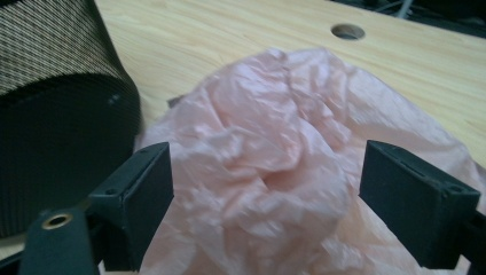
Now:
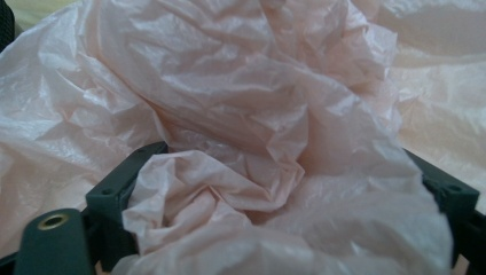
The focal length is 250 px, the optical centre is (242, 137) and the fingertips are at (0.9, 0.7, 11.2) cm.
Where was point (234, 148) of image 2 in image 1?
[269, 188]
